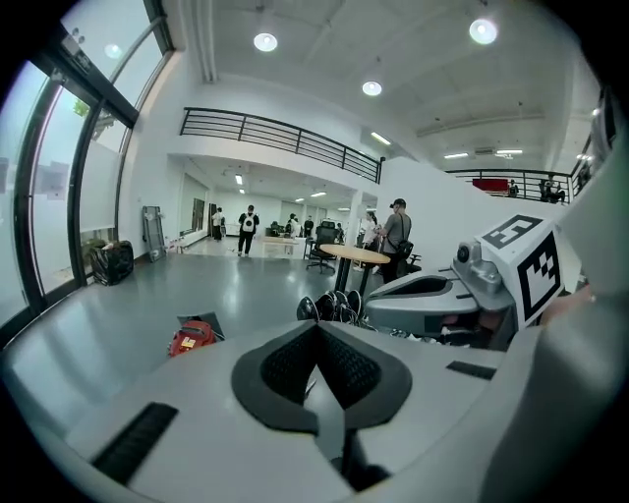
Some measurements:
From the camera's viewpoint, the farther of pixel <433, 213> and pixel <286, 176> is pixel <286, 176>.
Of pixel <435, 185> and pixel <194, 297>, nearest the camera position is pixel <194, 297>.
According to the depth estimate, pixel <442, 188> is 2.90 m from the camera.
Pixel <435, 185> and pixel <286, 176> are 4.16 m apart.
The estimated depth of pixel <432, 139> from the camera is 4.55 m.
